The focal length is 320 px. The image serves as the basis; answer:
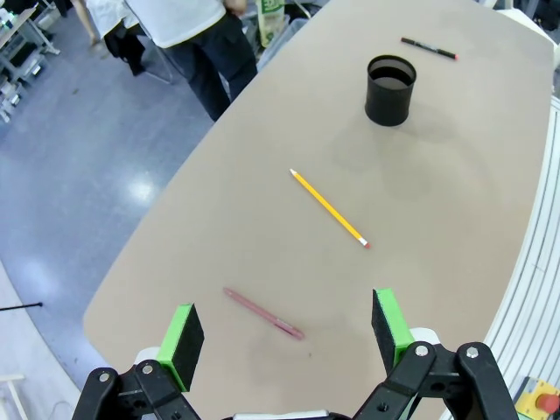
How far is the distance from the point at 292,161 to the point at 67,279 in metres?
1.88

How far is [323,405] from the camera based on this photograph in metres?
0.40

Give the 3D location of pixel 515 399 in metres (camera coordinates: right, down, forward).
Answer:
(0.460, 0.355, 0.420)

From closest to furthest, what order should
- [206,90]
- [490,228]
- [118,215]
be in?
[490,228] → [206,90] → [118,215]

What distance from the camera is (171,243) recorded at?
21.11 inches

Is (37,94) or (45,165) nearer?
(45,165)

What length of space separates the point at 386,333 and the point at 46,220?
2.53 meters

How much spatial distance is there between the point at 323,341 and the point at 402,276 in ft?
0.50

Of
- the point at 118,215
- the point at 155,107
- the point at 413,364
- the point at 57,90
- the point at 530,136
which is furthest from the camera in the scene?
the point at 57,90

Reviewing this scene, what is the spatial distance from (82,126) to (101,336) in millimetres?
2304

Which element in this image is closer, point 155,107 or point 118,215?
point 118,215

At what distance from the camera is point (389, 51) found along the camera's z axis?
59.5 centimetres

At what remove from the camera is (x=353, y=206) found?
1.628 feet

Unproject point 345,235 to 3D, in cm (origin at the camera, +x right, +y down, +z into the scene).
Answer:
(10.0, 2.8, 48.3)

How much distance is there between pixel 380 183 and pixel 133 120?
2.04m

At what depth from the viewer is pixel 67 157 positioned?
207.9cm

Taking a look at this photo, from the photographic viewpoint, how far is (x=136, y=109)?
205.0 centimetres

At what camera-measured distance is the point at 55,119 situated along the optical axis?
91.46 inches

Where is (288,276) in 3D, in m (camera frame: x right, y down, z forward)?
(0.012, 0.090, 0.478)

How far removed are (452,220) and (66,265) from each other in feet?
7.03

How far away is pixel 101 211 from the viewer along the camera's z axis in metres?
1.81

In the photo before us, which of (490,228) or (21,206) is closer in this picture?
(490,228)

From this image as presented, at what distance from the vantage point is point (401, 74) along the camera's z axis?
48.1 centimetres
